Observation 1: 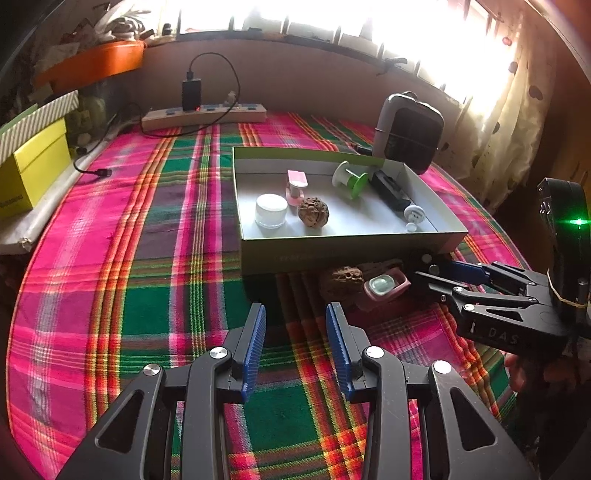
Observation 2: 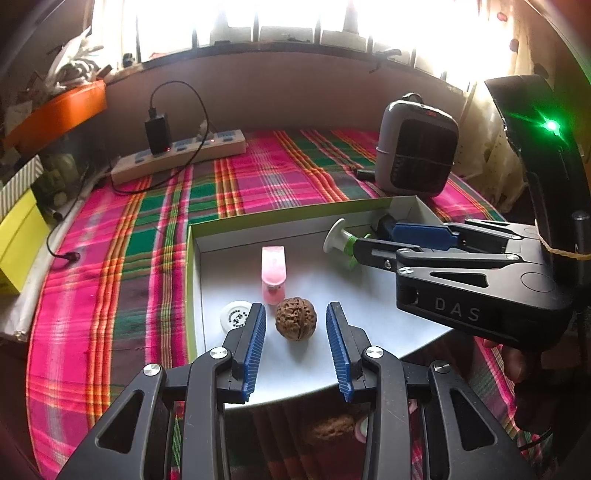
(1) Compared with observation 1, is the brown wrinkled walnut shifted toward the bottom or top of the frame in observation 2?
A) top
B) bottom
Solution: B
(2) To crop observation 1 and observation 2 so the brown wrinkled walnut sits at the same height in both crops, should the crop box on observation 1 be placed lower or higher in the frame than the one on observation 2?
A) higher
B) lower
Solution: A
